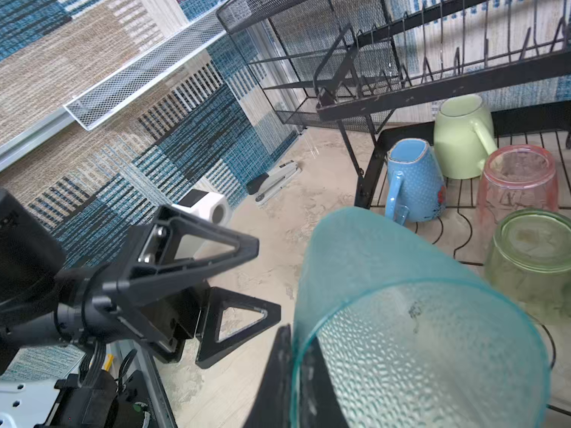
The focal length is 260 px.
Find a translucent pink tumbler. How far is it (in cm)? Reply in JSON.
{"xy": [518, 183], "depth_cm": 28.2}
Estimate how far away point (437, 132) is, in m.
0.402
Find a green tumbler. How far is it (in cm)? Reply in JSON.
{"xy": [536, 263], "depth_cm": 22.9}
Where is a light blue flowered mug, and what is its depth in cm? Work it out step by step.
Position in the image: (417, 190)
Edges: (415, 138), (415, 221)
Apparent size = 221 - 138 = 83 px
Actual size ≈ 11.8 cm
Distance = focal length * actual size / apparent size = 260 * 11.8 / 83 = 37.0 cm
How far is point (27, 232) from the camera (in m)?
0.168
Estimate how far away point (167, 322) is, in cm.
19.3
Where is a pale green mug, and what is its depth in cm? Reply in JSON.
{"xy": [465, 145], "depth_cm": 37.6}
